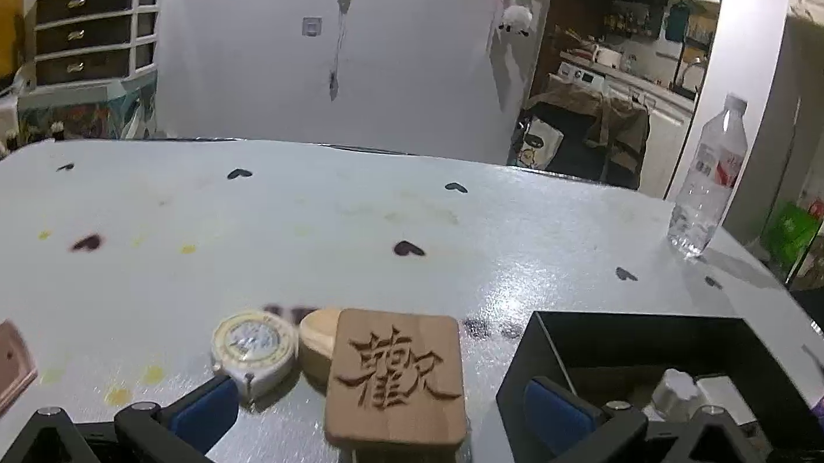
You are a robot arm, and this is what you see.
in the frame, does the round white tape measure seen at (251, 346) sit left or right of the wooden block seen at (397, 372)?
Left

I'm curious, is the wooden block seen at (397, 372) narrower than 3cm? True or false?
False

